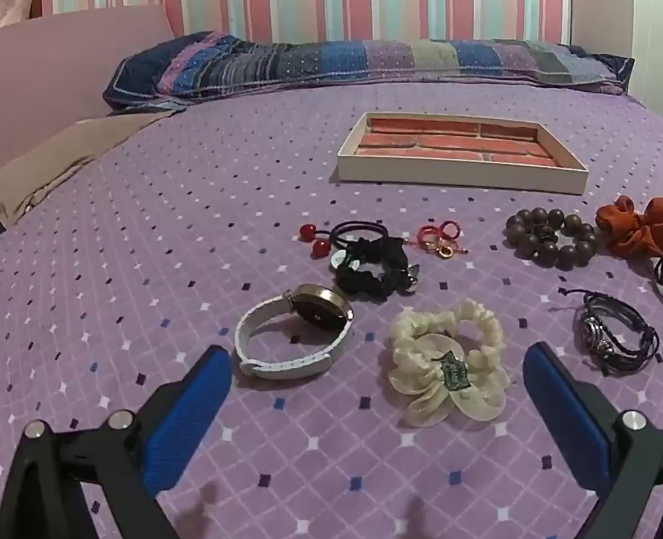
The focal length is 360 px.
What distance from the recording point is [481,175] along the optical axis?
394 mm

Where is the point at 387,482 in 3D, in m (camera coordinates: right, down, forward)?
(0.026, 0.112, 0.161)

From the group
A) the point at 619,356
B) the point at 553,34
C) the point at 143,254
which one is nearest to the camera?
the point at 619,356

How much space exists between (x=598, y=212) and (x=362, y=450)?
1.027ft

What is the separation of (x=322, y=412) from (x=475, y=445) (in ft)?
0.29

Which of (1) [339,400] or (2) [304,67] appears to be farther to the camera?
(2) [304,67]

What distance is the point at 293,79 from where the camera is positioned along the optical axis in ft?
3.66

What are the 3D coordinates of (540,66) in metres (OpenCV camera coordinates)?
(0.782, -0.769, 1.017)

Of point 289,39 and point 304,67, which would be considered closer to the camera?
point 304,67

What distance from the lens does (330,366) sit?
222 millimetres

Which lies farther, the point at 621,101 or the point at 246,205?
the point at 621,101

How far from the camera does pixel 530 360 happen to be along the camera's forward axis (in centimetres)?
9.8

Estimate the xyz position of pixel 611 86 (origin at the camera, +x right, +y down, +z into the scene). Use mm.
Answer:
(1122, -732, 965)

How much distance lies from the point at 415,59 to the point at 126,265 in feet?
3.75

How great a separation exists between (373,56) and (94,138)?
0.96 metres

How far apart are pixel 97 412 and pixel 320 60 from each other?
1.24 metres

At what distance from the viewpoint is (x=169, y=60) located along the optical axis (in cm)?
123.7

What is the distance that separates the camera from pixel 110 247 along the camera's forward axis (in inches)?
14.42

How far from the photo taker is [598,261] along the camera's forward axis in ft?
0.86

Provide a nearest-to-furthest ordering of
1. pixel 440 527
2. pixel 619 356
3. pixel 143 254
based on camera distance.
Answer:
1. pixel 440 527
2. pixel 619 356
3. pixel 143 254

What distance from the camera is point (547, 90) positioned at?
0.96m

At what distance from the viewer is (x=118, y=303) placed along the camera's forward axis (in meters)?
0.28

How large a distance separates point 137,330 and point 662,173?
778 mm
